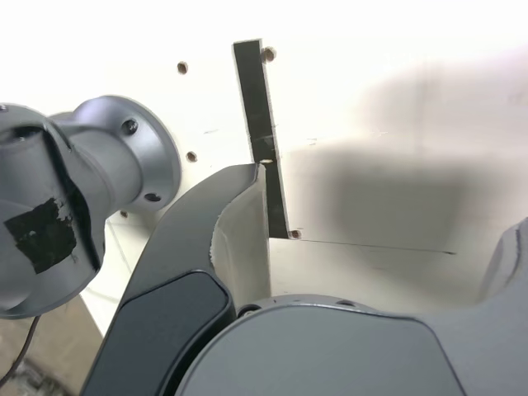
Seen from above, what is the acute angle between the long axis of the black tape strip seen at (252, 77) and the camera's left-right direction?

79 deg

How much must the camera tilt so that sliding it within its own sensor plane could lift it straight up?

55 deg

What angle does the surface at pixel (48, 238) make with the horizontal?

88 deg

